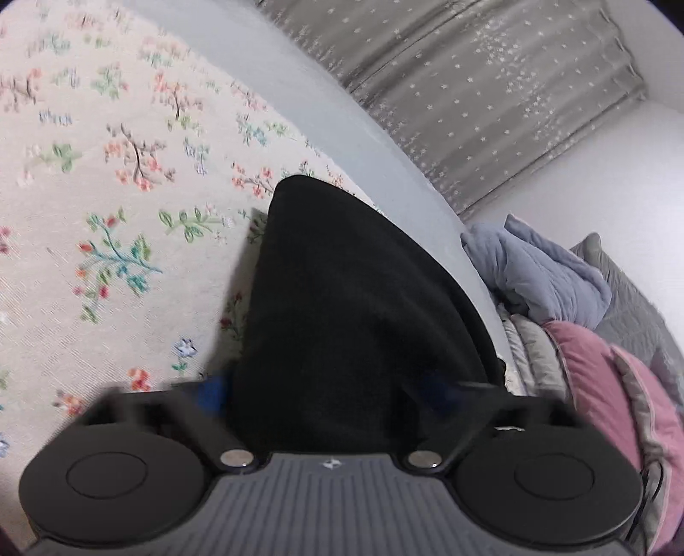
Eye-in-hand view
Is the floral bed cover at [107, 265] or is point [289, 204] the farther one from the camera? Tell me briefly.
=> point [289, 204]
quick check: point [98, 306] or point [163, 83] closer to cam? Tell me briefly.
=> Should be point [98, 306].
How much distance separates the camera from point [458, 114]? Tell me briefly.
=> 169.4 centimeters.
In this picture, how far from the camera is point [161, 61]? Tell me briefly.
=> Estimated at 20.0 centimeters.
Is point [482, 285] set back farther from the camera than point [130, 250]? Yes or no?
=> yes
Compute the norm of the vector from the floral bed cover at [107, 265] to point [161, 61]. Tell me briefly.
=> Just about 22.3 centimeters.
